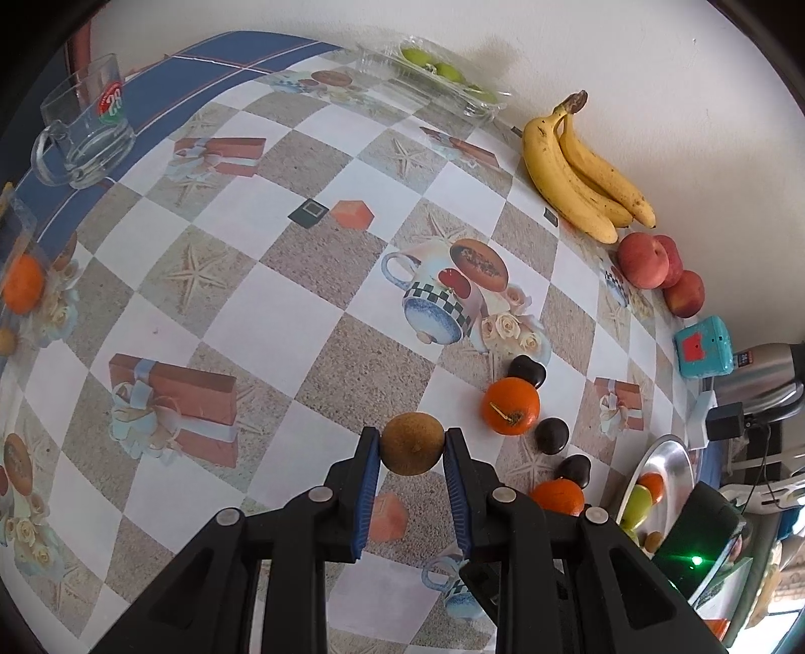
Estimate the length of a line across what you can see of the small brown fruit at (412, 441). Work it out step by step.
True span ≈ 2.4 cm
Endpoints: (412, 412), (412, 475)
Span in pixels = 475 − 412 = 63 px
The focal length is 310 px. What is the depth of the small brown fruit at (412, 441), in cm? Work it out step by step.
Depth = focal length × true span ÷ span in pixels = 310 × 2.4 ÷ 63 = 11.8 cm
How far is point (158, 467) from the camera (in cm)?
12.5
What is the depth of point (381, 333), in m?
0.192
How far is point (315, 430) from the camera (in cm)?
16.3
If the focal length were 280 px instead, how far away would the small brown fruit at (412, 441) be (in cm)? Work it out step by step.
Depth = focal length × true span ÷ span in pixels = 280 × 2.4 ÷ 63 = 10.7 cm
